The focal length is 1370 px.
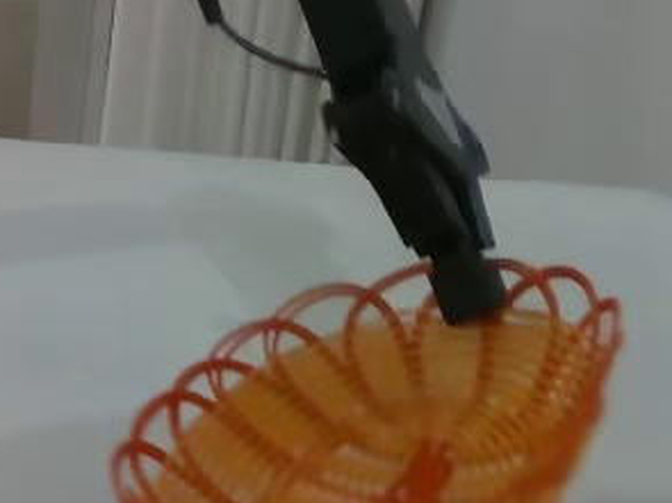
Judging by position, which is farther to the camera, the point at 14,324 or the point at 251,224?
the point at 251,224

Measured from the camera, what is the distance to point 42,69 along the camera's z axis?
87.86 inches

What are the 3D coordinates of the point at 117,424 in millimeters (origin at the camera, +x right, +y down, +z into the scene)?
(-86, 68, 537)

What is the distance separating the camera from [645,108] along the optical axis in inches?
40.92

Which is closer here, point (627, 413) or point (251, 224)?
point (627, 413)

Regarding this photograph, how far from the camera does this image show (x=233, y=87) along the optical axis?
175.3 centimetres

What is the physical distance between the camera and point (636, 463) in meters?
0.576

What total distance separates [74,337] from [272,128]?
1197 mm

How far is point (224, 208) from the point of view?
2.597 ft

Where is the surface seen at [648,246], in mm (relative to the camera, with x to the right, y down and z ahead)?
(186, -2, 842)

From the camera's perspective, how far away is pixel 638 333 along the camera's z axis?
2.339 ft

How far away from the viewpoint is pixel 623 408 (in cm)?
62.4

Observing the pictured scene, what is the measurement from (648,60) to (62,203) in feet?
1.598

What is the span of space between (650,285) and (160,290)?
0.284 meters

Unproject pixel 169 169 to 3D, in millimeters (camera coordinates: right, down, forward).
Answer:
(-102, -50, 845)

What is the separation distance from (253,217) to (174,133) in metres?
1.040

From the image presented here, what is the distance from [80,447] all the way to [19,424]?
0.092ft

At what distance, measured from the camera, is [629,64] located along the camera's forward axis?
42.24 inches

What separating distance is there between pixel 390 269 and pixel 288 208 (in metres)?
0.094

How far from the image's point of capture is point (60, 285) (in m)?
0.654
